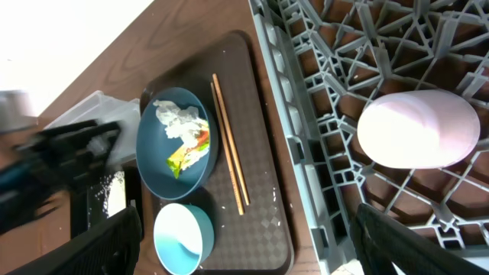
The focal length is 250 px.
Question: How far is the racked pink cup from me, looking through this camera, in cm? Number only.
Answer: 17.0

Question: Any idea how wide the racked pink cup is, in cm? Number only.
Answer: 5.8

